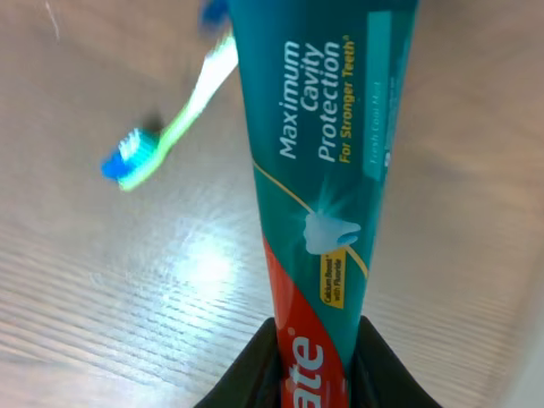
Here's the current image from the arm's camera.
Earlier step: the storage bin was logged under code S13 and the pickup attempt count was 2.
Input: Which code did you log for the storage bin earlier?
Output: Code S13
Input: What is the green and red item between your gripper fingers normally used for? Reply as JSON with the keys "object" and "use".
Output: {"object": "toothpaste tube", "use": "cleaning teeth"}
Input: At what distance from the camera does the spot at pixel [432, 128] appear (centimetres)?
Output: 18.8 centimeters
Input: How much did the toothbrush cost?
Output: I can't tell from the photo how much the toothbrush cost.
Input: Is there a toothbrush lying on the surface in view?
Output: Yes, a toothbrush is lying on the surface.
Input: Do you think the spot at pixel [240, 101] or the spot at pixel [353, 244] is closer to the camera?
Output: the spot at pixel [353, 244]
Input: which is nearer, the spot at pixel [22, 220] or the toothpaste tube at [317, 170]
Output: the toothpaste tube at [317, 170]
